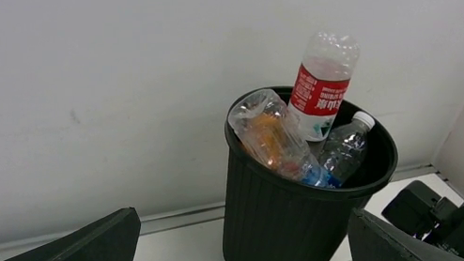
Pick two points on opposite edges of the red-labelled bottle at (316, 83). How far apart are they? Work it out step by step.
Physical size ~ 6.0 cm
Endpoints: (297, 77), (344, 93)
Apparent size = sqrt((344 - 297)**2 + (93 - 77)**2) = 50 px
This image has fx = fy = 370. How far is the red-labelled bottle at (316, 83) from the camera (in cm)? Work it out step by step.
Depth = focal length * physical size / apparent size = 370 * 6.0 / 50 = 44.4 cm
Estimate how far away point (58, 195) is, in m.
0.618
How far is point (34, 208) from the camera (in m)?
0.614
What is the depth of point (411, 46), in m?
0.731
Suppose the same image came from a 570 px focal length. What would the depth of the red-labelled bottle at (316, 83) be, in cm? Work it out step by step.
Depth = focal length * physical size / apparent size = 570 * 6.0 / 50 = 68.4 cm
